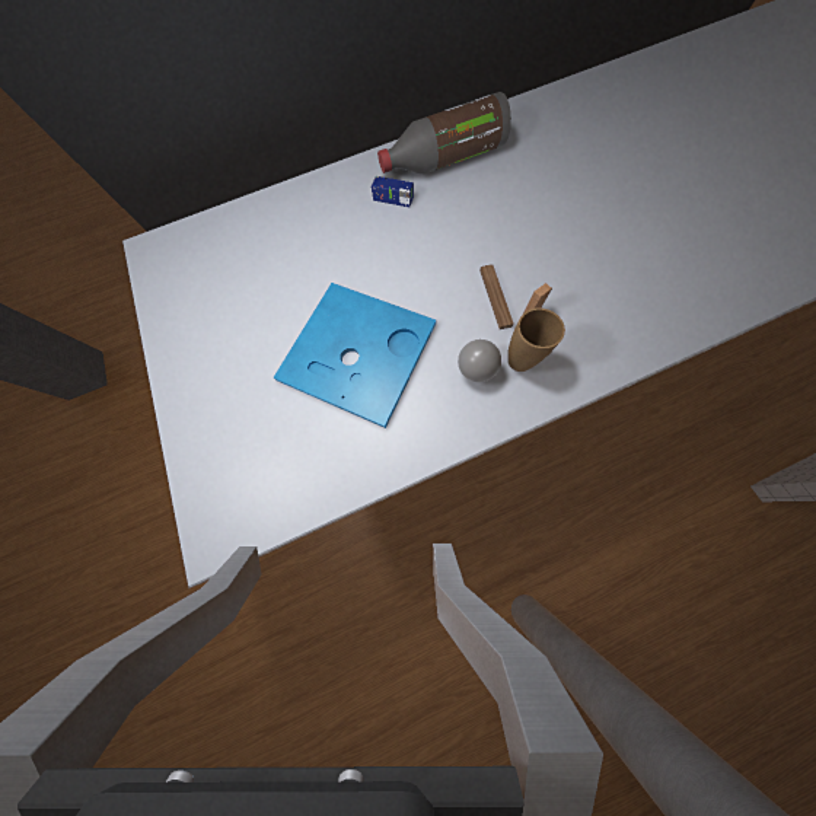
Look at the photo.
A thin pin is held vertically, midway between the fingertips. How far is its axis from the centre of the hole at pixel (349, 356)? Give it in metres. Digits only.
0.232
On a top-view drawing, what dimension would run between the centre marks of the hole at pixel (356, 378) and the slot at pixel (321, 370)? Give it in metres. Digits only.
0.051
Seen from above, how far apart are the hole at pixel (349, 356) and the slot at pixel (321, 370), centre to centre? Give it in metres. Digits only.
0.043
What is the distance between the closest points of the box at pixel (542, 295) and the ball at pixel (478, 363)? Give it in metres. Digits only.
0.083
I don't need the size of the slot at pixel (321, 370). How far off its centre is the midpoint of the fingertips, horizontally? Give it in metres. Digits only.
0.228
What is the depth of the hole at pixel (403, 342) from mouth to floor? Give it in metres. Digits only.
0.009
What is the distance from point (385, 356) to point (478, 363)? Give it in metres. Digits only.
0.130
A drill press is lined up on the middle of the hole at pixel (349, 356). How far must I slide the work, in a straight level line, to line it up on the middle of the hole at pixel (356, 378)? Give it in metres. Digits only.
0.036
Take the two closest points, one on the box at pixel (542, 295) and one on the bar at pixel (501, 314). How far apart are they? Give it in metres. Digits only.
0.021
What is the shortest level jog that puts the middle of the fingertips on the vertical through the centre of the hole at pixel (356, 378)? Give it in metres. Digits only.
0.197
